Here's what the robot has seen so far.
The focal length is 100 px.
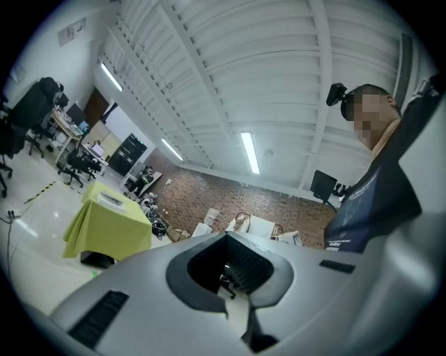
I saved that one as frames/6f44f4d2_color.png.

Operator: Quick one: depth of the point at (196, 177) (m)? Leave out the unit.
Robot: 4.23
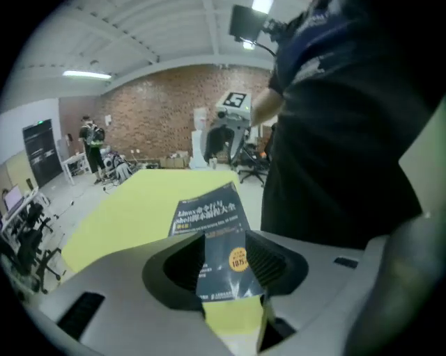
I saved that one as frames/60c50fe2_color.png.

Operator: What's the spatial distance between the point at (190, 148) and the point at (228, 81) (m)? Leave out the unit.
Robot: 1.82
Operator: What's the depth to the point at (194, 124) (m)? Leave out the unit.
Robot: 2.12
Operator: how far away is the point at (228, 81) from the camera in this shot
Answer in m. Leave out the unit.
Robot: 1.83
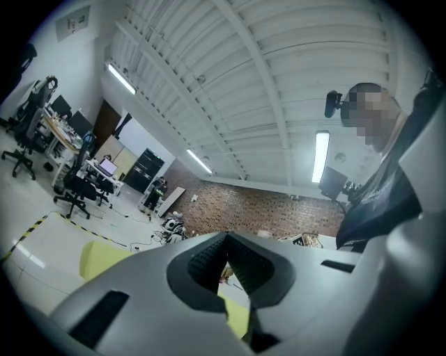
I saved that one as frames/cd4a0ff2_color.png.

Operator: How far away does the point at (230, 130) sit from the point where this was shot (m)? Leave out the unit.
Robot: 2.27
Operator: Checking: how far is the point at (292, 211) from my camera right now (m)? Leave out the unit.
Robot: 2.26
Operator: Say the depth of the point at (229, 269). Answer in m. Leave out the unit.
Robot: 1.79
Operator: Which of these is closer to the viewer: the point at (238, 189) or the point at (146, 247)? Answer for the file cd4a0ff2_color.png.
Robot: point at (146, 247)
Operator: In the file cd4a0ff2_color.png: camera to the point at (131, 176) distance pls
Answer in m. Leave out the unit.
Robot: 5.97
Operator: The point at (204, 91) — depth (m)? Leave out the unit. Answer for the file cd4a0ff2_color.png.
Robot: 1.63
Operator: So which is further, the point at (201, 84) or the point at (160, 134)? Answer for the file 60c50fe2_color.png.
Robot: point at (160, 134)
